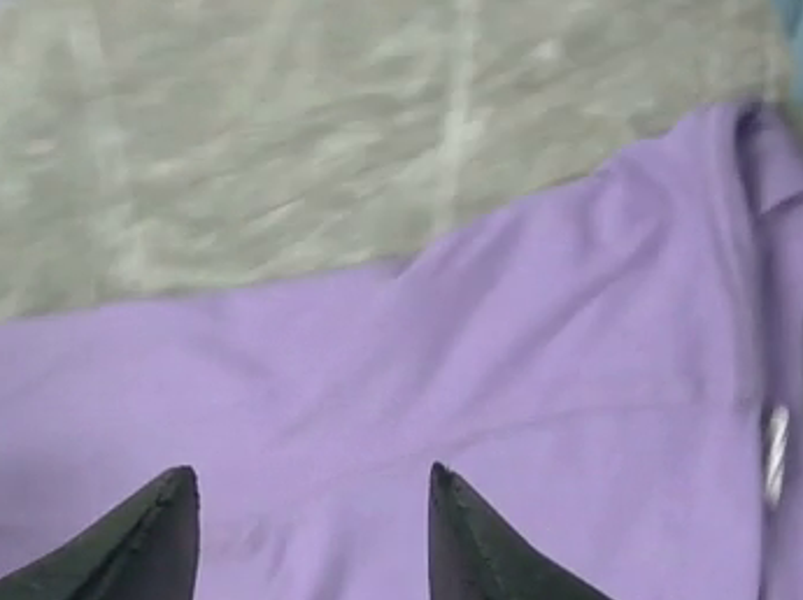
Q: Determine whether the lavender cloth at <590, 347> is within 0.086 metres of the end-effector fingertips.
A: no
